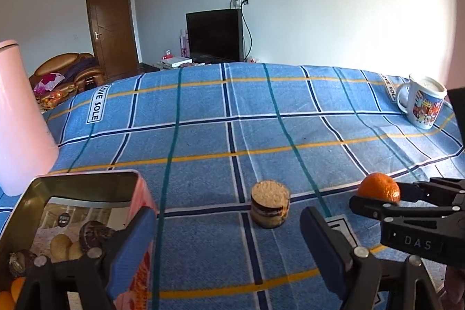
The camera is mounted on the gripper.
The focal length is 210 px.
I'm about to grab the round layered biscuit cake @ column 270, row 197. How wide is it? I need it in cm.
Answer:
It's about 3.1 centimeters across.
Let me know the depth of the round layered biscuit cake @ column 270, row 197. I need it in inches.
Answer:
Approximately 6.5 inches.
